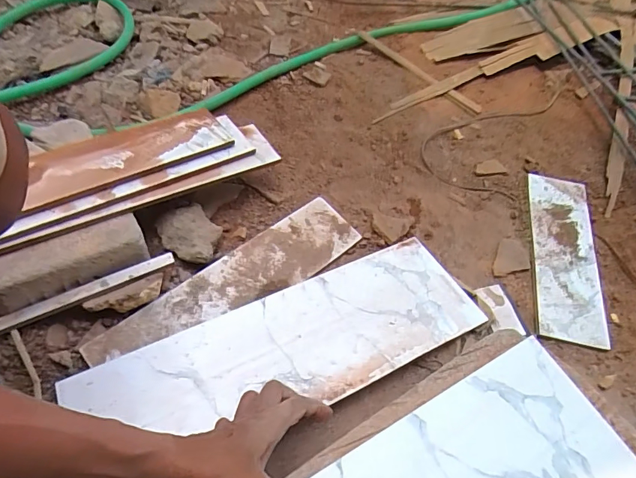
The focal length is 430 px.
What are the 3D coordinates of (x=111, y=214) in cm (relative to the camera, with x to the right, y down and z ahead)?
(-26.0, -3.1, 54.4)

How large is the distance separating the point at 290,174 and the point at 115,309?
0.33m

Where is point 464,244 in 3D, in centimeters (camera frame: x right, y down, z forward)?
(22.5, 0.9, 66.6)

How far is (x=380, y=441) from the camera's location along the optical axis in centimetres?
40.2

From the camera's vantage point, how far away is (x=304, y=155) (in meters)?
0.74

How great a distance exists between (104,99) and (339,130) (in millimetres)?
421

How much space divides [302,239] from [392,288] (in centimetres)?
14.8

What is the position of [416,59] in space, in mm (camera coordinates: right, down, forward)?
(196, -358, 864)

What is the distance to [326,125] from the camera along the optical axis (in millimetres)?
791

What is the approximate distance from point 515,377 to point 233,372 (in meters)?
0.30

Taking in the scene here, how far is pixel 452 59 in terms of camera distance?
0.86 meters

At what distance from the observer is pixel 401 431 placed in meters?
0.41

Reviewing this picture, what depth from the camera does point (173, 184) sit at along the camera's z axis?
575 millimetres

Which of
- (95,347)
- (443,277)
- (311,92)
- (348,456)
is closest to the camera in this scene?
(348,456)

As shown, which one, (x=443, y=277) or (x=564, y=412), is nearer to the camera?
(x=564, y=412)

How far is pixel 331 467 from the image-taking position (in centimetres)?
38.5

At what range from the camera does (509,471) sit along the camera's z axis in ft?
1.29

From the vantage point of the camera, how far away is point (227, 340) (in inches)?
20.59

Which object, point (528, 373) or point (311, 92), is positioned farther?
point (311, 92)

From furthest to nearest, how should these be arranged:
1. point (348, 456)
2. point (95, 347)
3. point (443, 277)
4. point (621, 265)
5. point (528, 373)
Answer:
1. point (621, 265)
2. point (443, 277)
3. point (95, 347)
4. point (528, 373)
5. point (348, 456)

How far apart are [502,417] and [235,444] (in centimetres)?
25.6

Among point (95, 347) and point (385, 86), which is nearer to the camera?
point (95, 347)

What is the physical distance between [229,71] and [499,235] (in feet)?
1.81
